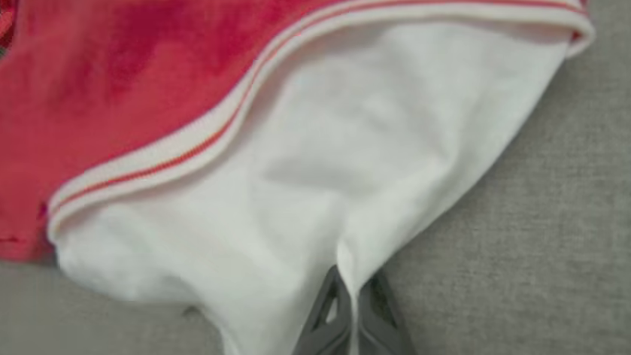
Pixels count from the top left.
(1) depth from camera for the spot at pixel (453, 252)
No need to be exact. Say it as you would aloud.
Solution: nine centimetres
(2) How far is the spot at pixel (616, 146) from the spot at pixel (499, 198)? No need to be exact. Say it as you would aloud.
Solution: three centimetres
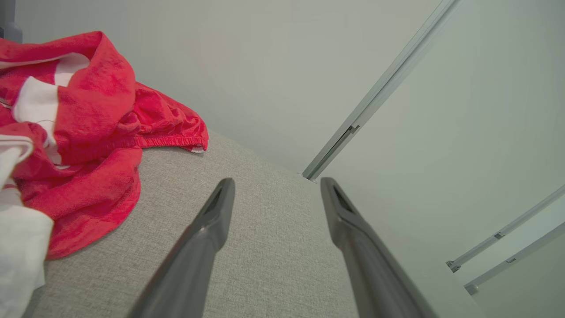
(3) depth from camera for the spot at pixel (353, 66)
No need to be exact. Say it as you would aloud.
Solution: sixty-five centimetres
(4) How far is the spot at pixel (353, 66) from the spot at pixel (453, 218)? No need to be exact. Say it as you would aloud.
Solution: eighty-nine centimetres
